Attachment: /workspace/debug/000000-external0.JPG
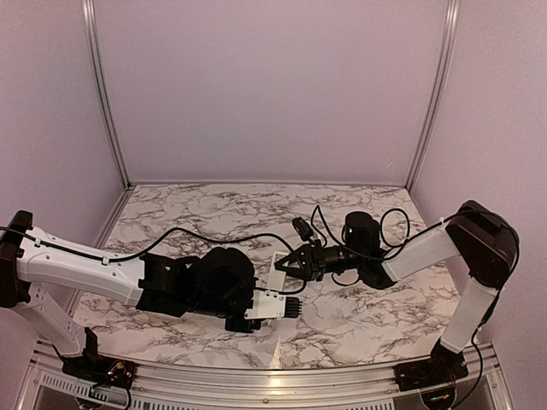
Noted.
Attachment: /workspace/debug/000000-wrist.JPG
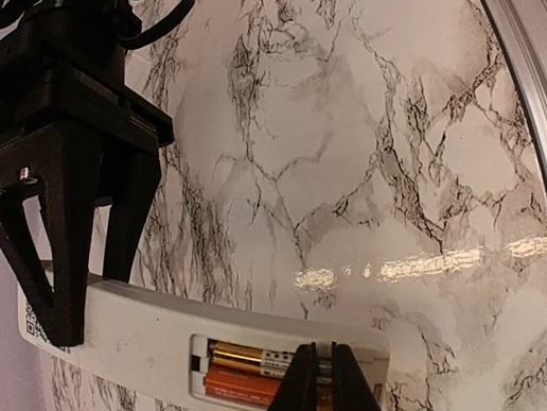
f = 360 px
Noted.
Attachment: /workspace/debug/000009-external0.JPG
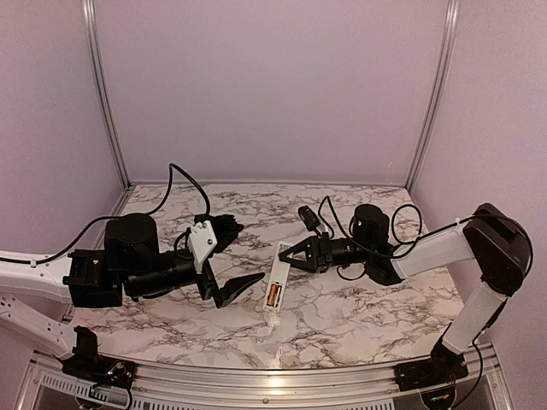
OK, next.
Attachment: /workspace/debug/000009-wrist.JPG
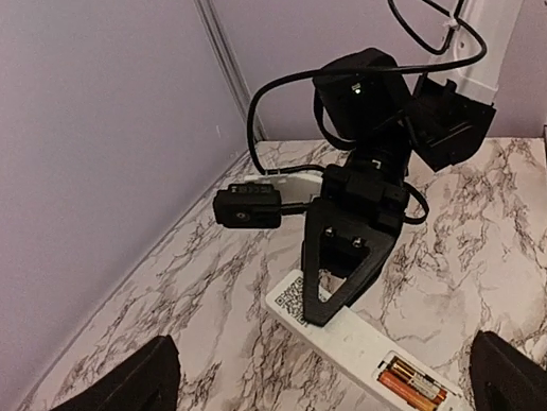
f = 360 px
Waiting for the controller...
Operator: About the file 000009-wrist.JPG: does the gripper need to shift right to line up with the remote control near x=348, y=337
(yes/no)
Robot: yes
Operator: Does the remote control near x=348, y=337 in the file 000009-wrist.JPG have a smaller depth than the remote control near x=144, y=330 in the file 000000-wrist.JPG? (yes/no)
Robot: no
